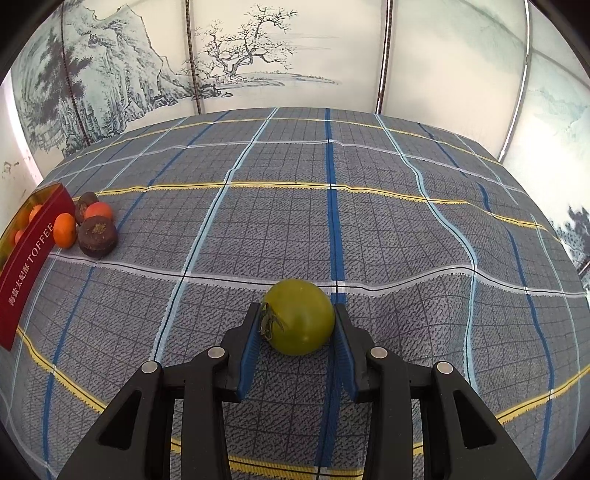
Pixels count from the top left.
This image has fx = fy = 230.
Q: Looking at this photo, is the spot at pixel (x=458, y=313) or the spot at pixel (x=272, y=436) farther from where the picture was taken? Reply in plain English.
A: Of the spot at pixel (x=458, y=313) and the spot at pixel (x=272, y=436), the one with the larger depth is the spot at pixel (x=458, y=313).
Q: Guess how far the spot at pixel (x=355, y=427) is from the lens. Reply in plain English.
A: The distance between the lens and the spot at pixel (x=355, y=427) is 8.3 cm.
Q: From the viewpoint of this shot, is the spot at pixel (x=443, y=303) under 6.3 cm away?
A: no
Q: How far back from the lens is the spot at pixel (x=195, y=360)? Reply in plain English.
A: In camera coordinates, the spot at pixel (x=195, y=360) has a depth of 7.0 cm.
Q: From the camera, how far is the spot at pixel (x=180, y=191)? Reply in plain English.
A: The depth of the spot at pixel (x=180, y=191) is 21.0 cm.
